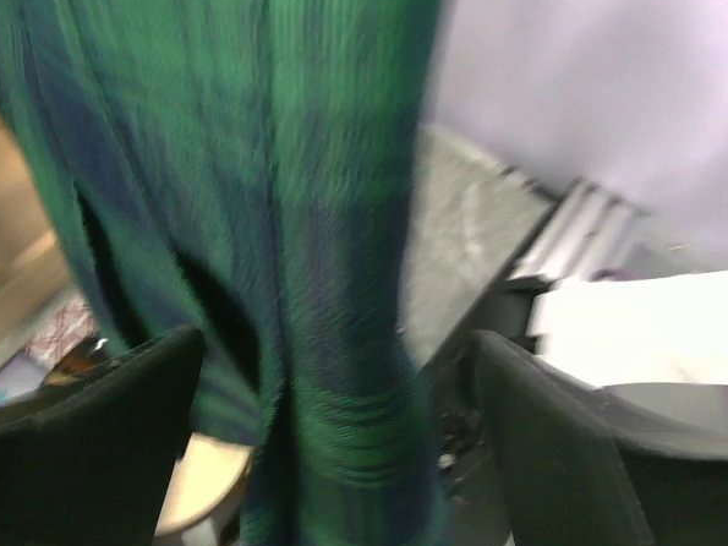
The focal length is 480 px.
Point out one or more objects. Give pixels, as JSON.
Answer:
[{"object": "hem", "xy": [297, 230]}]

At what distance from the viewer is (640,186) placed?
0.541m

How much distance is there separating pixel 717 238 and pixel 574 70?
24.1 cm

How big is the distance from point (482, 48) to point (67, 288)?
1.675 feet

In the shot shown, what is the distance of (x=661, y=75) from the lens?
45.1 centimetres

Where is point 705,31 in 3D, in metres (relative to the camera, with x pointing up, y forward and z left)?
(0.203, 0.408, -0.287)

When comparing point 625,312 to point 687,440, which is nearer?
point 687,440

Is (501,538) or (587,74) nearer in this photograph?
(501,538)

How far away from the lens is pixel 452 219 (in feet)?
1.792

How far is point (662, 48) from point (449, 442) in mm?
401

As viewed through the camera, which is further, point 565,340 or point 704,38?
point 704,38

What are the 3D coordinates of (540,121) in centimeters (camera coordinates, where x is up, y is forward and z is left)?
(17.6, 56.1, -20.5)

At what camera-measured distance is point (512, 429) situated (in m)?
0.110

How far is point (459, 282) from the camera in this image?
1.666 ft

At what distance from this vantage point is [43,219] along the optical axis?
508 mm

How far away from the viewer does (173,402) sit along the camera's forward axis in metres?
0.121

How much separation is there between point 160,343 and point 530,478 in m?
0.093

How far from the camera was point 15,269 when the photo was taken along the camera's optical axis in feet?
1.427
